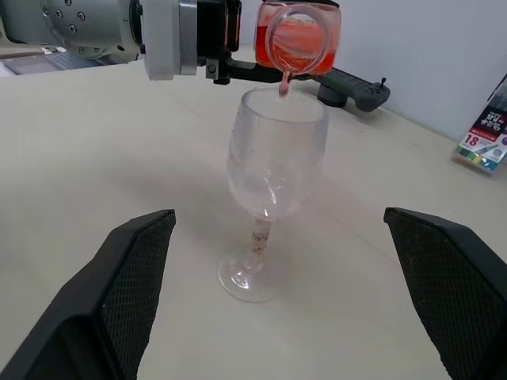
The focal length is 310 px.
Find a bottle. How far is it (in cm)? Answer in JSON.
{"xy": [298, 33], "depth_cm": 19.0}
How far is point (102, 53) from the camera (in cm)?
22.6
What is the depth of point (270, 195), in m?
0.21
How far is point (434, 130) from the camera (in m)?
0.61
